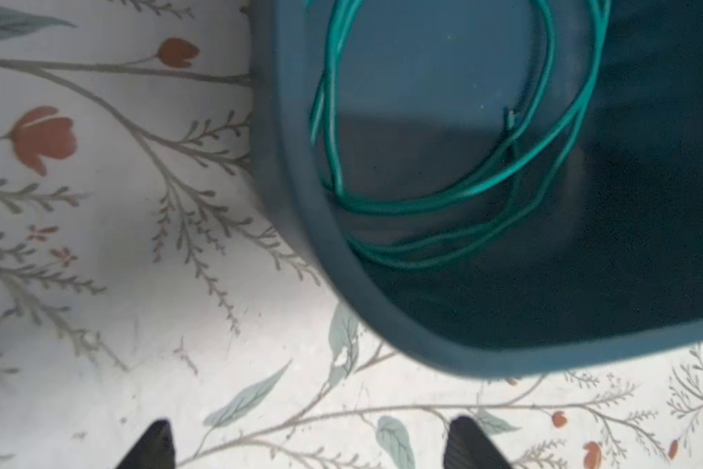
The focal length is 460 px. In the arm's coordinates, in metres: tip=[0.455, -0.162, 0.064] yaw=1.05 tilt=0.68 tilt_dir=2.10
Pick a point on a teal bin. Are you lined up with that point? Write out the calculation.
Teal bin: at (646, 258)
Going straight down, the gripper lands at: (247, 382)
Offset right in the image ≈ 0.121 m
Offset up in the image ≈ 0.032 m
Image right, in the arm's axes = (cos(yaw), sin(yaw)) = (cos(1.05), sin(1.05)) = (0.498, 0.867)
Image up, in the arm's axes = (-sin(yaw), cos(yaw)) = (-0.867, 0.498)
Move = offset right × image right + offset up × image up = 0.121 × (0.498, 0.867) + 0.032 × (-0.867, 0.498) = (0.033, 0.121) m
New position = tip + move = (0.455, -0.162) + (0.033, 0.121) = (0.488, -0.041) m
Length of the move = √(0.033² + 0.121²) = 0.125 m
Lined up (within 0.02 m)? 0.125 ≥ 0.02, so no
